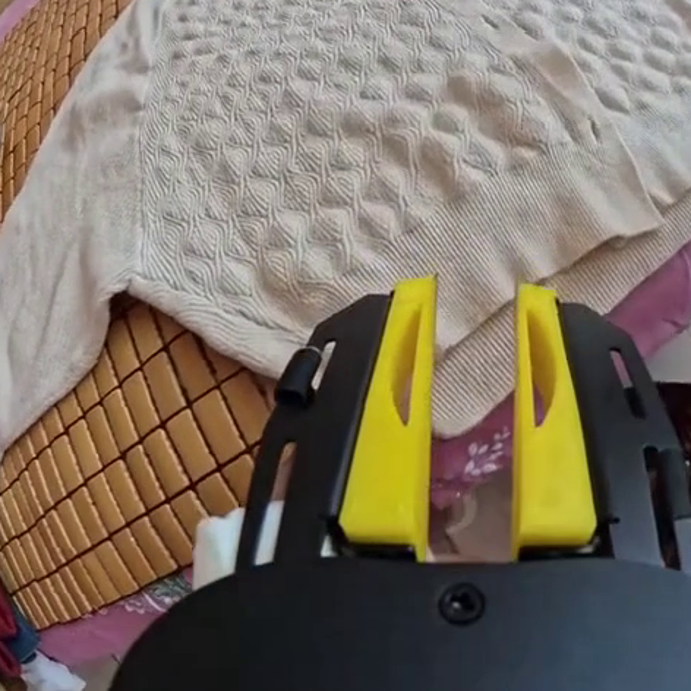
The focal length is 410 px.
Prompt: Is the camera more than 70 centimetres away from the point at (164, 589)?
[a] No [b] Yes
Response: a

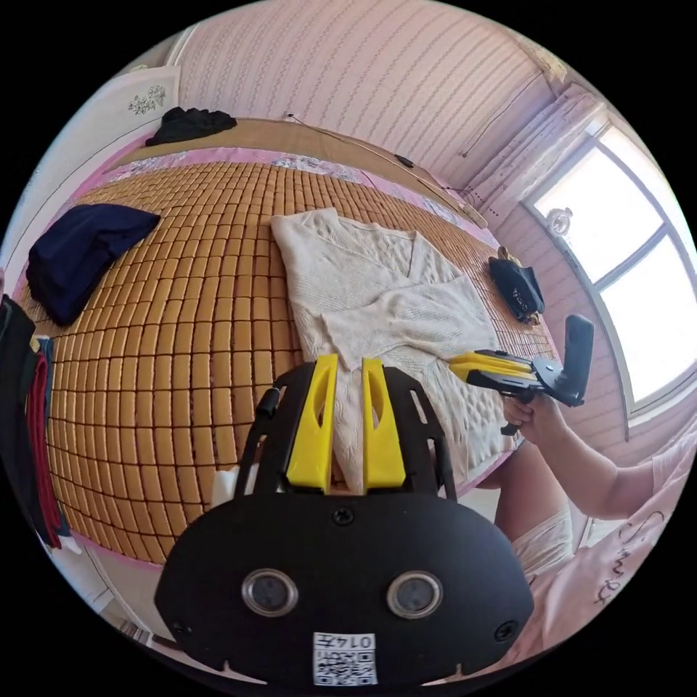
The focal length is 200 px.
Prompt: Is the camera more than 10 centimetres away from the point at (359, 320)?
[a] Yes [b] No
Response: a

